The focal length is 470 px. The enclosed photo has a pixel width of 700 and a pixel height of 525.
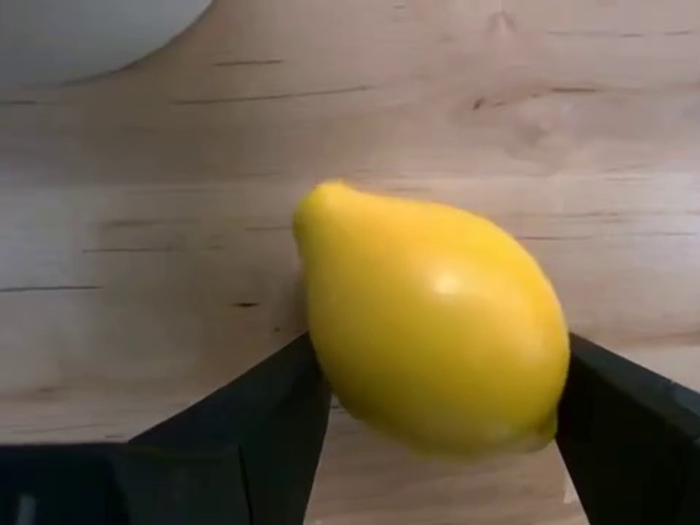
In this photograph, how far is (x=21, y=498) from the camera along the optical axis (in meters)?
0.038

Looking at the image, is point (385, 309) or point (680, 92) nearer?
point (385, 309)

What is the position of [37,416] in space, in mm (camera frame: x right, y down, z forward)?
(-66, 33, 105)

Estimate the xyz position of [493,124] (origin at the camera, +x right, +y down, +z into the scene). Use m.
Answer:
(0.031, -0.030, 0.099)

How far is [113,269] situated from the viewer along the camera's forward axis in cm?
10.0

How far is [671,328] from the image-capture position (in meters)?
0.113

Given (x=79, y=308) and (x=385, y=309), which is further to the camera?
(x=79, y=308)

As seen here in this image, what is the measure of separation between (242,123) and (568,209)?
73 mm

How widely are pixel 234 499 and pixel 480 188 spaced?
0.076 meters

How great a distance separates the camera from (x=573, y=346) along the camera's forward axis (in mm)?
87

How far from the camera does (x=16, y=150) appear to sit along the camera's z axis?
0.310 ft

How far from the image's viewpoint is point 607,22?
0.097m

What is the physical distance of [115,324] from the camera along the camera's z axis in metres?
0.102

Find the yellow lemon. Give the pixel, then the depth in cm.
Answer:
[429,321], 7.0 cm

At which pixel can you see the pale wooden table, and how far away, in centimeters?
(648, 146), 10.2 centimeters

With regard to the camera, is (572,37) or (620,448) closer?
(620,448)

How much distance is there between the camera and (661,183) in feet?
0.343

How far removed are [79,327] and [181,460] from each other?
68mm
